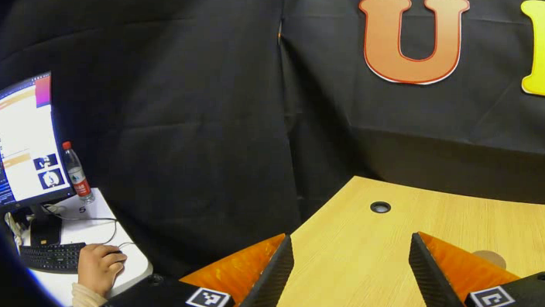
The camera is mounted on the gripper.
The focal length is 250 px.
true distance point (x=407, y=24) to point (x=454, y=208) - 56.4cm
deeper of point (x=454, y=208) and point (x=375, y=146) - Point (x=375, y=146)
dist point (x=347, y=36) to point (x=224, y=125) - 44.2cm
distance camera to point (x=512, y=51) - 31.8cm
farther one between point (x=407, y=24) and point (x=347, y=36) - Point (x=347, y=36)
point (x=166, y=22) camera depth - 52.8cm
point (x=224, y=125) depth estimate - 69.4cm
